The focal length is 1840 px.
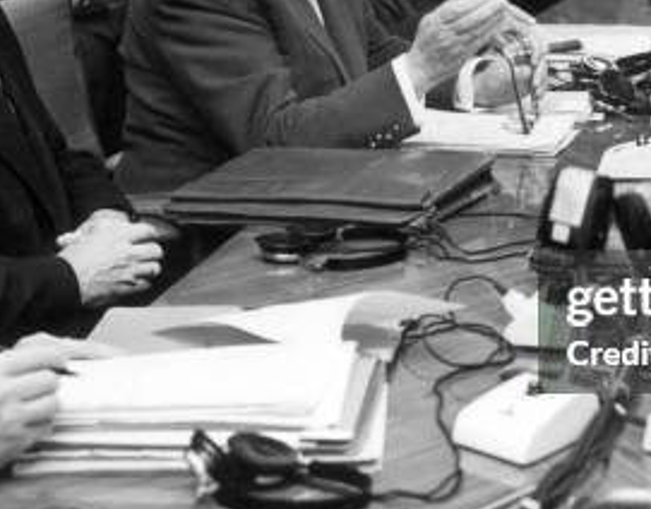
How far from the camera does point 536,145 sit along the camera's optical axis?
3.03 meters

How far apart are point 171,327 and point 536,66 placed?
1.46 metres

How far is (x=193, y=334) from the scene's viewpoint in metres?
1.99

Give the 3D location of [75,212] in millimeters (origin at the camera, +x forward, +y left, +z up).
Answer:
(3058, 413, 70)

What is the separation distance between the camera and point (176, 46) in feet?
10.5

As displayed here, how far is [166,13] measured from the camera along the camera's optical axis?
3209 millimetres

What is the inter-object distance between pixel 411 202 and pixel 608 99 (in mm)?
995

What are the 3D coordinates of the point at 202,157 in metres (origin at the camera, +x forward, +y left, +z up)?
(3.30, 0.22, 0.17)

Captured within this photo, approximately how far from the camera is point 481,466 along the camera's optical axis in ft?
5.51

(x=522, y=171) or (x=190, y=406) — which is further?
(x=522, y=171)

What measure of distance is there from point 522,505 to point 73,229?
1593mm

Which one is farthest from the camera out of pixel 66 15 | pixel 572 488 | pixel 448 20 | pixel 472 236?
pixel 66 15

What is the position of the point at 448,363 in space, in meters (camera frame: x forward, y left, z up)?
(1.96, -0.13, -0.12)

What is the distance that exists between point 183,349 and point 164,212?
0.74 meters

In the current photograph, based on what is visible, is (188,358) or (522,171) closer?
(188,358)

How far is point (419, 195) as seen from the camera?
253cm

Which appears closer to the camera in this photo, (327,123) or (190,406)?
(190,406)

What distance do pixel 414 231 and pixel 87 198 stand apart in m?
0.78

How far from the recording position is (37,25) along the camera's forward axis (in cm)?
353

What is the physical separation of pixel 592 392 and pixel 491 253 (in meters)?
0.63

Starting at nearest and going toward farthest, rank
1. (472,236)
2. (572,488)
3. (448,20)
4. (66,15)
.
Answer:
(572,488) → (472,236) → (448,20) → (66,15)

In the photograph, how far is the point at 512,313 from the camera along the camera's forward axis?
2.03 metres

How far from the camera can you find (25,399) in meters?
1.69
